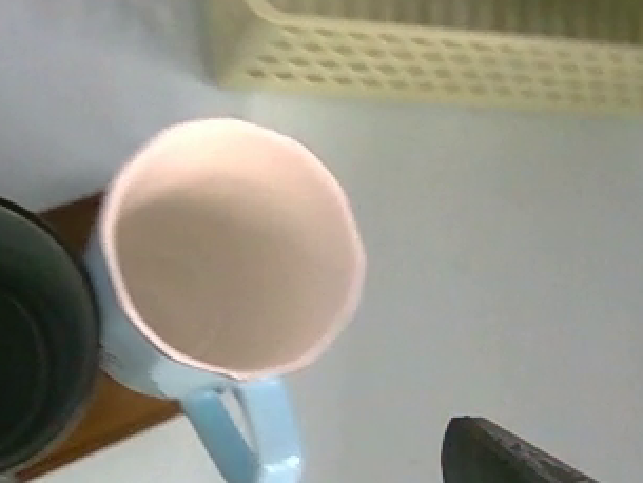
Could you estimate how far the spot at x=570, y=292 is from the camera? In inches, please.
19.6 in
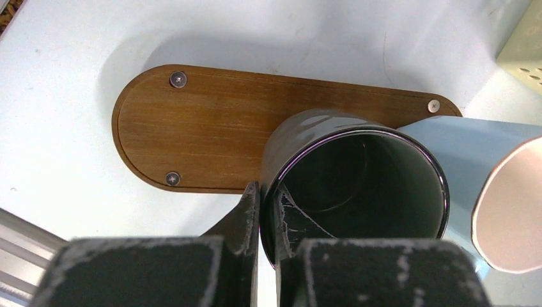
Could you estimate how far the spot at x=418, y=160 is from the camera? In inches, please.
5.3 in
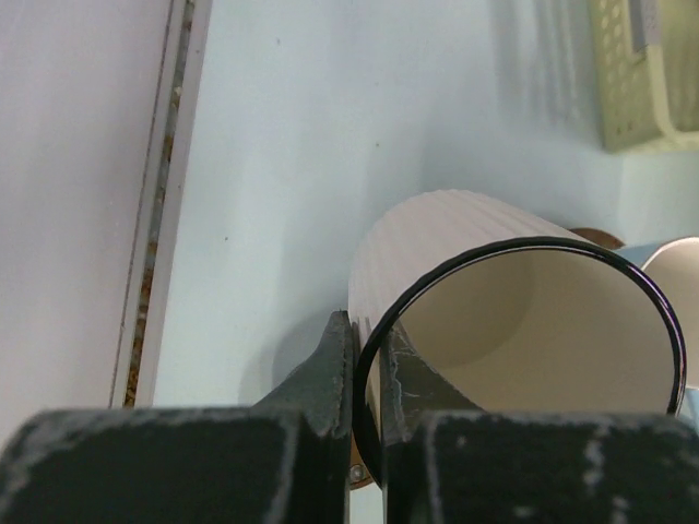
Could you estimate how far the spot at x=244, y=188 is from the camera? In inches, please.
14.5 in
